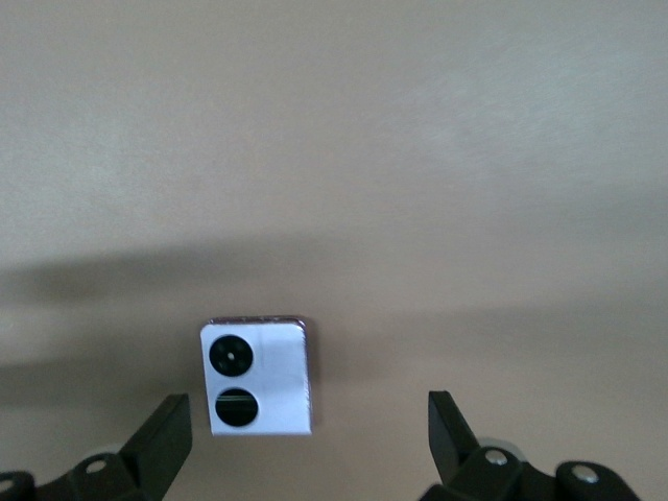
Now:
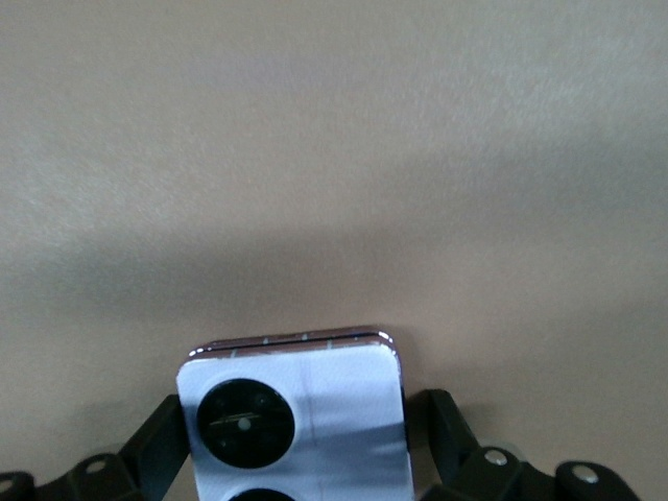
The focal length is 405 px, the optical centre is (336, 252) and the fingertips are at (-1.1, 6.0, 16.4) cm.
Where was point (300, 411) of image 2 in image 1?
[256, 351]
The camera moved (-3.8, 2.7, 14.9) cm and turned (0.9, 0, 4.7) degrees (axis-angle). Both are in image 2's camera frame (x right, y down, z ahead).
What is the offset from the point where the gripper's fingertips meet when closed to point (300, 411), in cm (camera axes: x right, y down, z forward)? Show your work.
Same point in image 1: (256, 351)
Lens distortion: small
Corrected for the turn = (256, 351) rotated by (-0.9, 0, -4.7) degrees = (264, 364)
Parallax in y = 364 - 411 = -47 px
Pixels from centre = 364 - 252 = 112 px
Depth = (focal length × move down - pixels from centre × move ahead) / parallax = (405 × 2.7 - 112 × 14.9) / (-47) = (1093.5 - 1668.8) / (-47) = -575.3 / (-47) = 12.2 cm
Right of the camera = (x - centre x) × depth / focal length = (300 - 336) × 12.2 / 405 = -1.1 cm
Down from the camera = (y - centre y) × depth / focal length = (411 - 252) × 12.2 / 405 = 4.8 cm
From the fingertips = (right, down, depth) - fingertips = (-1.1, 4.8, 12.2) - (-1.1, 6.0, 16.4) = (0.0, -1.2, -4.2) cm
Between the fingers? maybe
